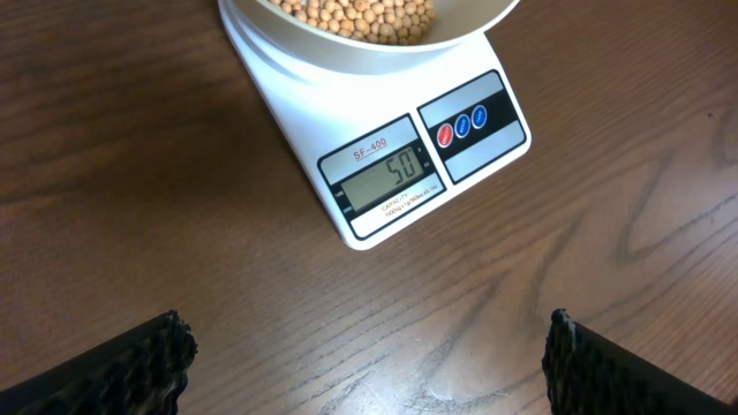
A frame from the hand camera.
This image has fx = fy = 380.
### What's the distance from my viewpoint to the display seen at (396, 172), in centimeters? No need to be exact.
23 centimeters

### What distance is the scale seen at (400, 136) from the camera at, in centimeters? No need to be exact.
23 centimeters

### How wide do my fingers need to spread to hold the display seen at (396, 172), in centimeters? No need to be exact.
2 centimeters

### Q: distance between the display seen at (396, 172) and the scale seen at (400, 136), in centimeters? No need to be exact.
2 centimeters

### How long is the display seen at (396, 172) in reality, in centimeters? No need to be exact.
5 centimeters

